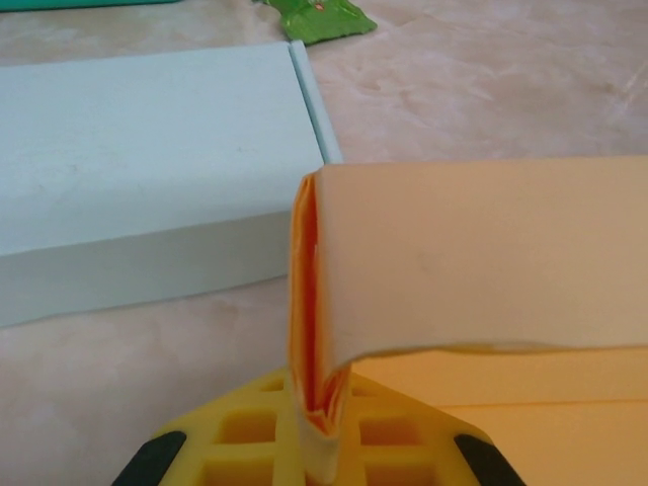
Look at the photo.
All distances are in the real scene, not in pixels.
The vector from pixel <493, 35> to pixel <109, 420> has a length of 0.322 m.
Going straight from pixel <136, 426> to pixel <362, 387> covers 0.096 m.
In the real scene, pixel <29, 139> and pixel <52, 426> are separated by 0.105 m, point to point.
Measured from the camera, the farther of pixel <29, 139> and pixel <362, 387> is pixel <29, 139>.
Out of pixel <136, 426> and pixel <493, 35>, closest to the camera is pixel <136, 426>.
Measured from the camera, pixel <109, 420> is 0.136 m away.
